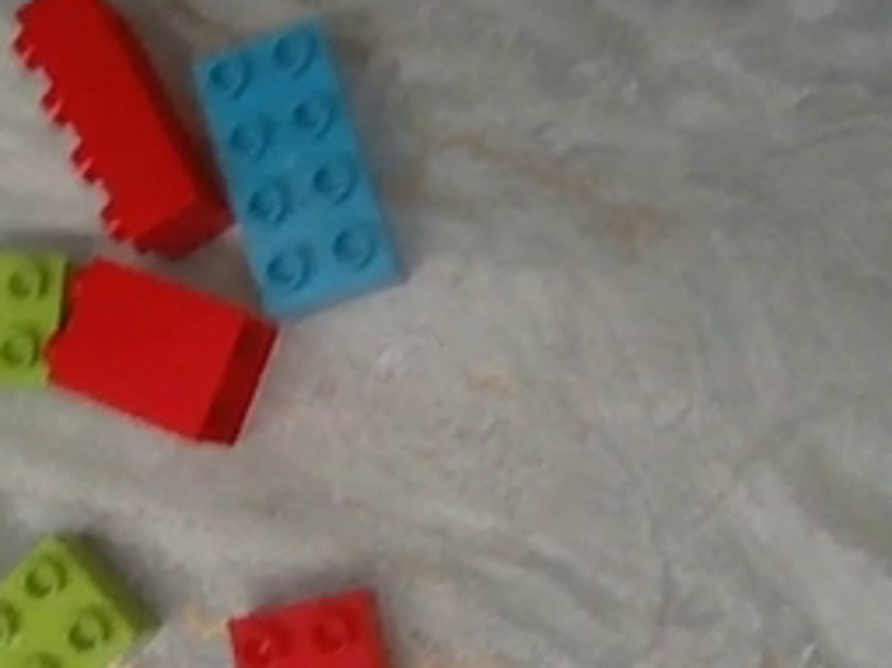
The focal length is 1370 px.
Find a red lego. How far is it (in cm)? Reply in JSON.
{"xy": [138, 152], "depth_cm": 31.0}
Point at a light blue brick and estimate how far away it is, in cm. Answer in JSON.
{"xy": [292, 159], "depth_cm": 31.6}
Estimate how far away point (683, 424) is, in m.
0.313
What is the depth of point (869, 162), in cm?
31.3
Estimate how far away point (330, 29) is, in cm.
33.9
